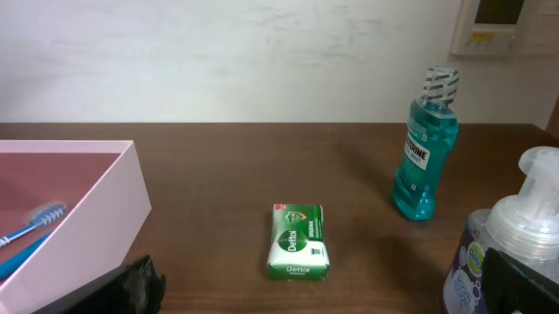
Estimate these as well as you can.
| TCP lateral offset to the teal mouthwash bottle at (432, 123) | right: 5.1 in |
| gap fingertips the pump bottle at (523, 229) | 6.5 in |
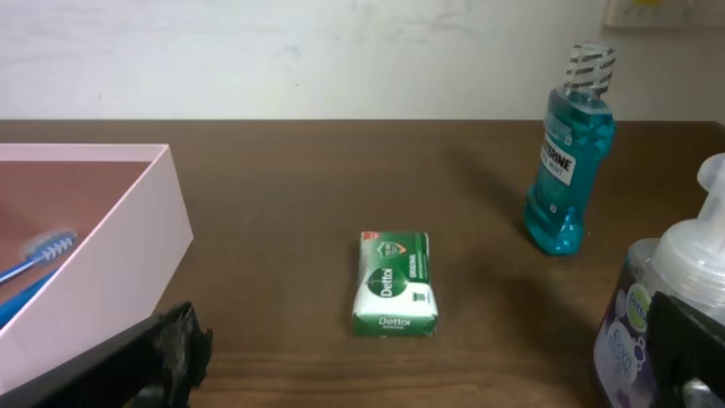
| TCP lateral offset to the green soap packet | left: 0.4 in |
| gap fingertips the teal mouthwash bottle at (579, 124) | 10.9 in |
